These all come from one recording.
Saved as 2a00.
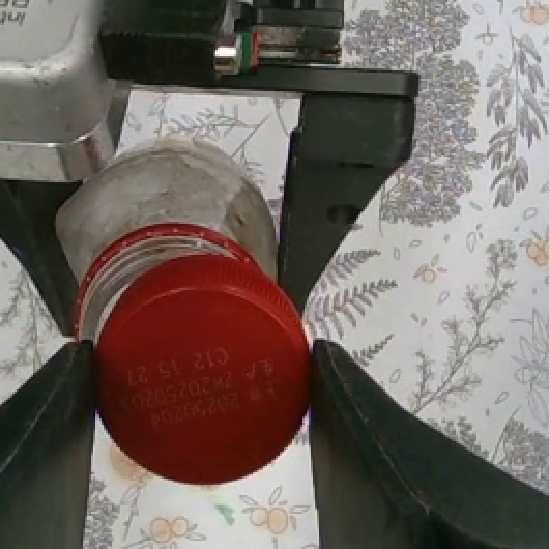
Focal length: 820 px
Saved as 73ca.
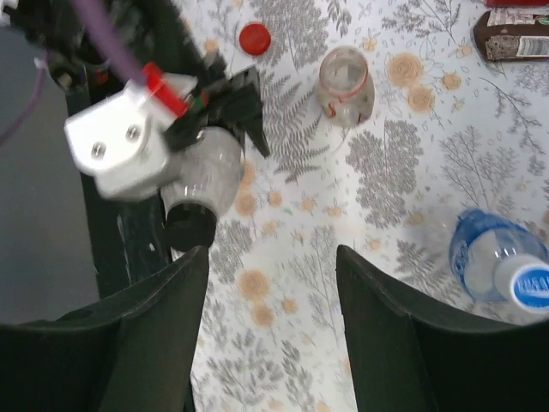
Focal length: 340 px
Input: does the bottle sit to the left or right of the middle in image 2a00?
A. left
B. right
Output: A. left
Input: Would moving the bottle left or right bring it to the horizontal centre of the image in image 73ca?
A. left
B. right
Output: A. left
